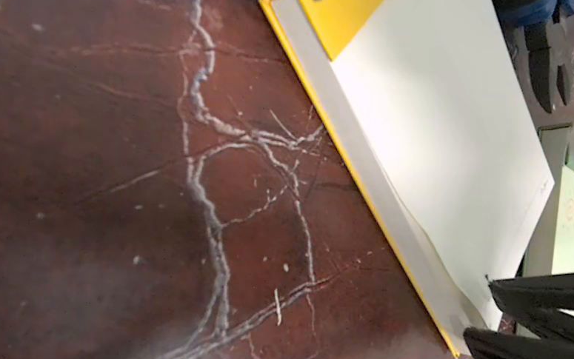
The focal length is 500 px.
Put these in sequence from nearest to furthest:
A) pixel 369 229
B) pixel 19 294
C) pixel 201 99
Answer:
pixel 19 294 < pixel 201 99 < pixel 369 229

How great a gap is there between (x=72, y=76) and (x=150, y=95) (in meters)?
0.017

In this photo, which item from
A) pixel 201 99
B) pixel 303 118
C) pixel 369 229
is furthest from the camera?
pixel 369 229

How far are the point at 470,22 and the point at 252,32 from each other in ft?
0.302

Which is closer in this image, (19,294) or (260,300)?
(19,294)

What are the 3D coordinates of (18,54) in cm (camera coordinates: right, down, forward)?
(-5.0, -2.2, 9.3)

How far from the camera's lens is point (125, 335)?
10.7cm

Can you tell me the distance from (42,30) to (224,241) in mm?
59

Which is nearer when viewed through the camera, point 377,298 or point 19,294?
point 19,294

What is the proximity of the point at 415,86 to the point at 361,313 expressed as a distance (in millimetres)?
69

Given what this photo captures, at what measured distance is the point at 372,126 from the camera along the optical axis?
144 millimetres

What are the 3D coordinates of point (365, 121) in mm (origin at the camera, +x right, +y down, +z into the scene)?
(22, -16, 142)

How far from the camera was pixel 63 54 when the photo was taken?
0.098m

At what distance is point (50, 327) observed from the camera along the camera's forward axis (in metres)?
0.097

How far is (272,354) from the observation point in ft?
0.441

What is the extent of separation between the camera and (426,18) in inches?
6.31

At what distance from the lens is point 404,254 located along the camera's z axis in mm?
168

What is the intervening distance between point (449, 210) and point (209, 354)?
0.094 metres

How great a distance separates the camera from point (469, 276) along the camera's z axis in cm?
17.9

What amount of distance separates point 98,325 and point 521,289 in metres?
0.135

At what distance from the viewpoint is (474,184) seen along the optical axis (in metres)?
0.180

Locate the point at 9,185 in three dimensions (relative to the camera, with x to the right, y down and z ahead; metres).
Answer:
(-0.051, 0.001, 0.092)

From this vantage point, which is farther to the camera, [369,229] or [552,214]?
[552,214]
